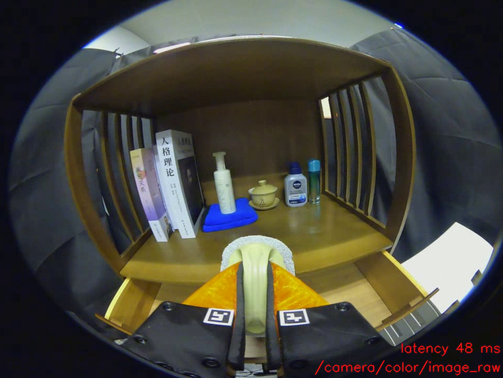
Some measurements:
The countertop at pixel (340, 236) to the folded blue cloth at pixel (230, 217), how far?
25 centimetres
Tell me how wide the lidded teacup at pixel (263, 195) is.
8 centimetres
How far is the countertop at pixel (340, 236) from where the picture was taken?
31 centimetres
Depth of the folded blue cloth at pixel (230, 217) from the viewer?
40 centimetres
